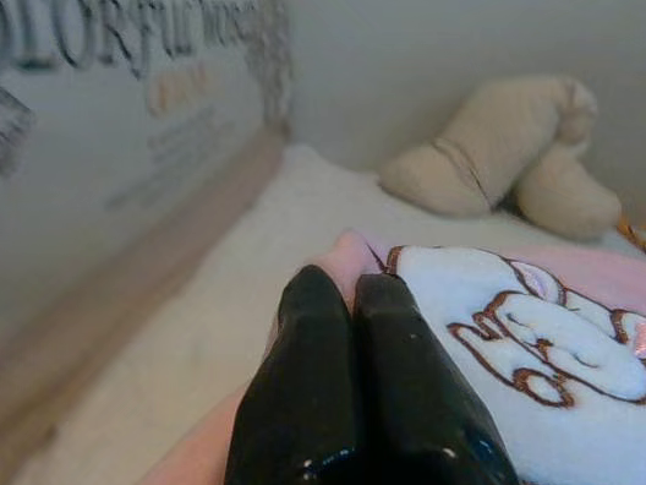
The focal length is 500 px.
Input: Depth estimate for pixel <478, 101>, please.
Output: 105.0 centimeters.
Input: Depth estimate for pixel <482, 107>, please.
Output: 103.6 centimeters.
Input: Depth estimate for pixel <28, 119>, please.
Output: 34.1 centimeters.
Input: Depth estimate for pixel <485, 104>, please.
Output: 103.5 centimeters.
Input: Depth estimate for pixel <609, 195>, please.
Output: 102.2 centimeters.
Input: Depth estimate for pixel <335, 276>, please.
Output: 10.0 centimeters.
